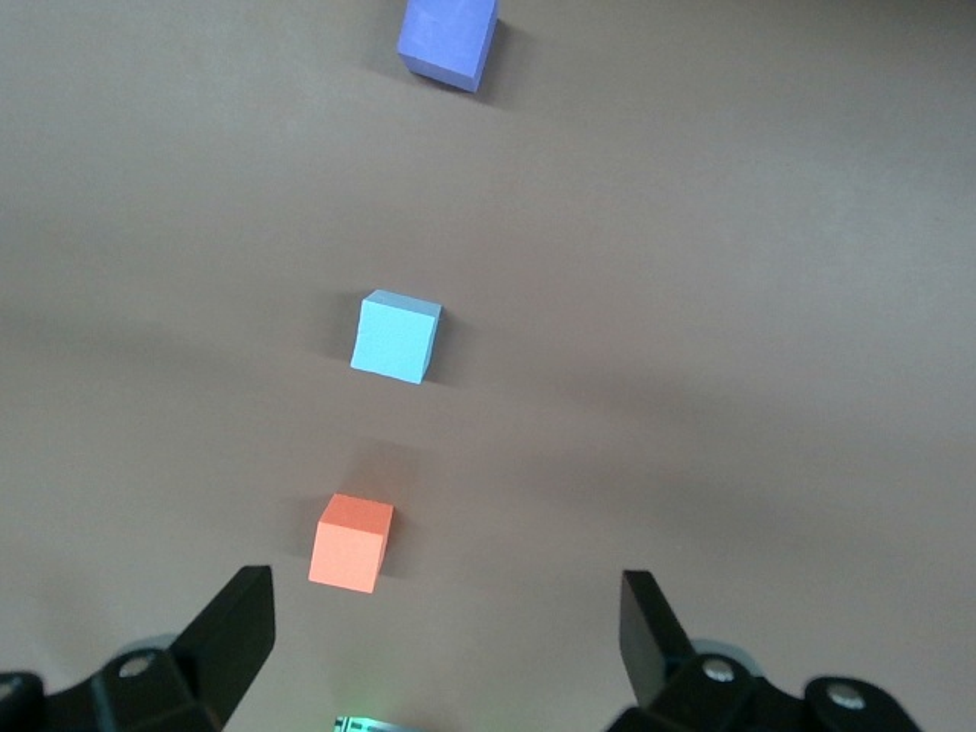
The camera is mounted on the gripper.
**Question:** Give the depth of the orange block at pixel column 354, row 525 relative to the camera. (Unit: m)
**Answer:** 0.543 meters

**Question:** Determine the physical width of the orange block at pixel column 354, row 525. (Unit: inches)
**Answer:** 2.5 inches

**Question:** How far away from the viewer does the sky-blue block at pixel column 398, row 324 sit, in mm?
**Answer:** 478 millimeters

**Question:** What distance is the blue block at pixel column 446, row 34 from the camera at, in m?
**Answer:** 0.422 meters

